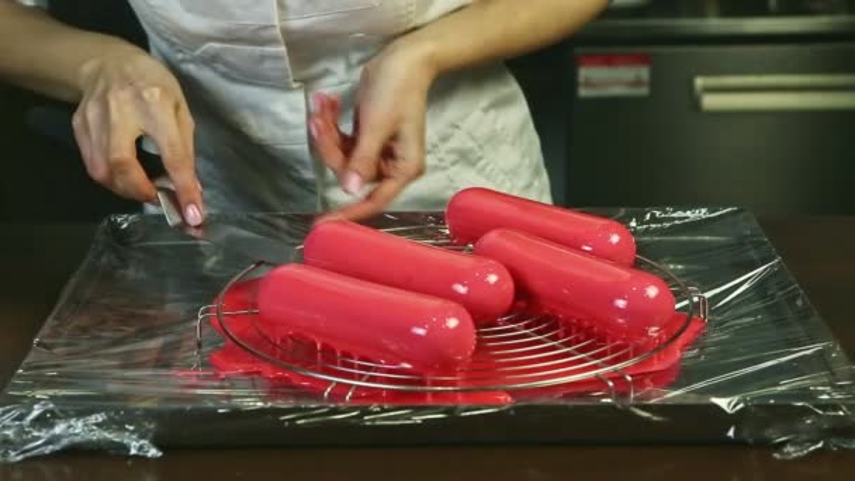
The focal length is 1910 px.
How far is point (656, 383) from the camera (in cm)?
116.5
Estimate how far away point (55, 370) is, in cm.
119.9
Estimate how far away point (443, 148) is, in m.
1.606
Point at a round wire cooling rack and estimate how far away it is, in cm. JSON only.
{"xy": [495, 343], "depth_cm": 122.6}
